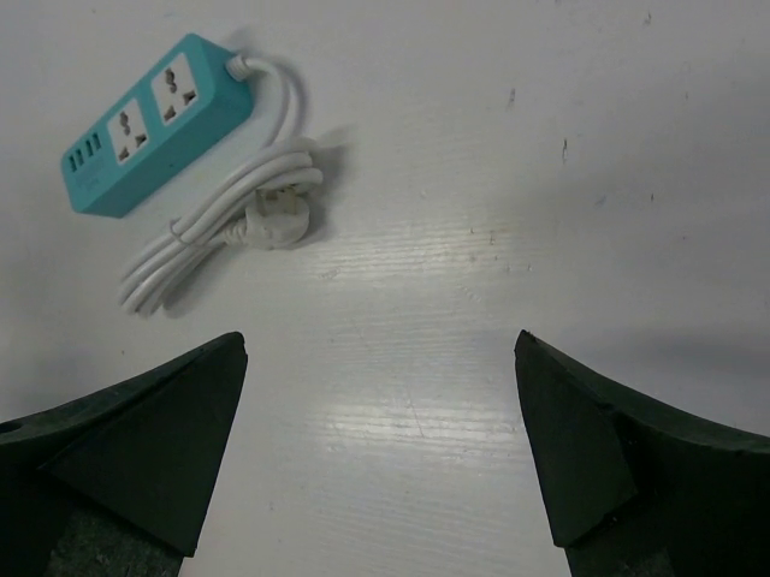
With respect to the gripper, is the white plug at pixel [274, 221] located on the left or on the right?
left
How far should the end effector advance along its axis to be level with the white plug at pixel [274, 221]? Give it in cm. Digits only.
11.0
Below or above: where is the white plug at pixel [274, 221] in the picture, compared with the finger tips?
above
